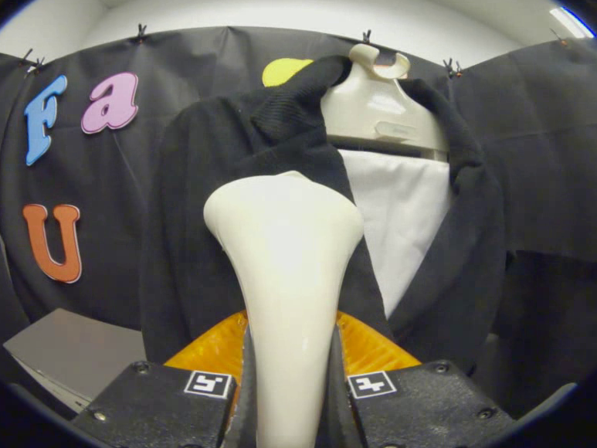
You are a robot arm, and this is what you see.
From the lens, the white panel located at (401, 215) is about 8 in away.
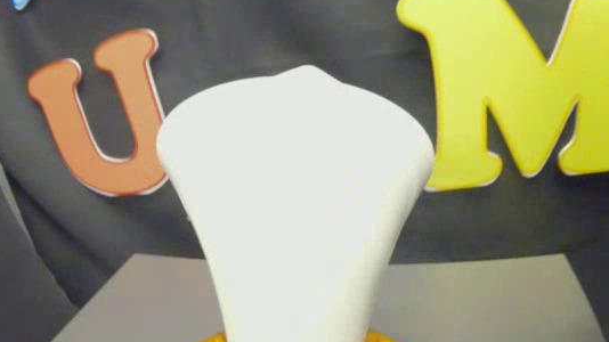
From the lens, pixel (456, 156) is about 18 in away.
